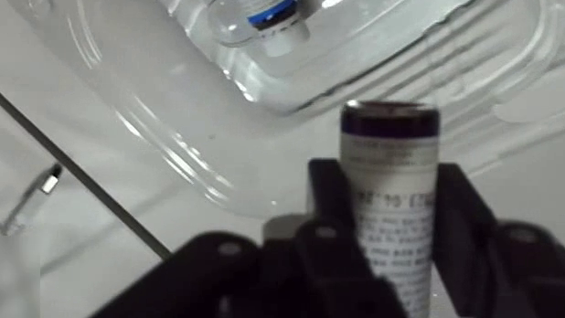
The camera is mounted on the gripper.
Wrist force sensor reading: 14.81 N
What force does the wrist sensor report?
The wrist sensor reports 14.81 N.
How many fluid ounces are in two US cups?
There are 16 US fluid ounces in two US cups.
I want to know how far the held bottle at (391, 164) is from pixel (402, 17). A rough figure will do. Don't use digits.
one hundred eighty millimetres
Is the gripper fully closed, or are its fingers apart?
Its fingers are apart, with an object between them.
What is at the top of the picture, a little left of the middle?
It is part of a small clear container with a blue band and a white end.
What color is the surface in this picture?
White or light grey
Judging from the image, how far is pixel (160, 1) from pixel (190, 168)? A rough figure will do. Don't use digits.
one hundred five millimetres
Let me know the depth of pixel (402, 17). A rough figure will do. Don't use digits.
three hundred sixteen millimetres
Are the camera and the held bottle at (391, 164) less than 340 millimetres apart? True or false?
true
